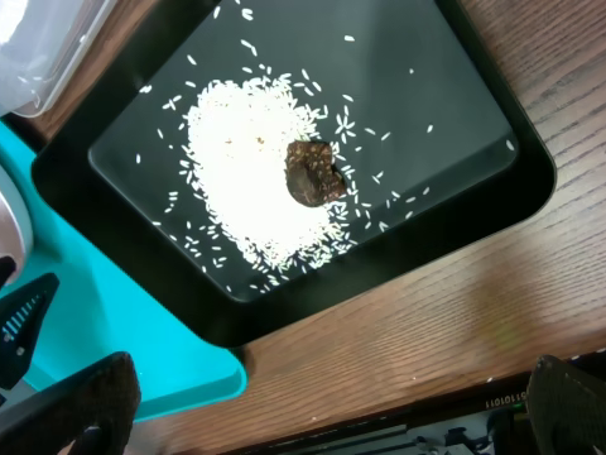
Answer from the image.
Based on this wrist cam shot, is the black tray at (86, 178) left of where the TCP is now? yes
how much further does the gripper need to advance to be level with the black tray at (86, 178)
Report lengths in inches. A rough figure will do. 8 inches
